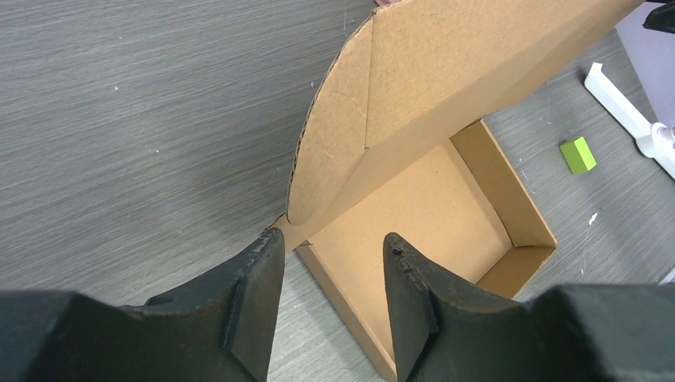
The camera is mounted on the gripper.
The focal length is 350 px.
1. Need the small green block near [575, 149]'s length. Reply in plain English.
Approximately 5.2 centimeters.
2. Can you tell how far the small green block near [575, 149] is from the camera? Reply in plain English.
Somewhere near 52.3 centimeters.
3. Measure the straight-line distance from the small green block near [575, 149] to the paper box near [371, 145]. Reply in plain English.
My estimate is 52.0 centimeters.
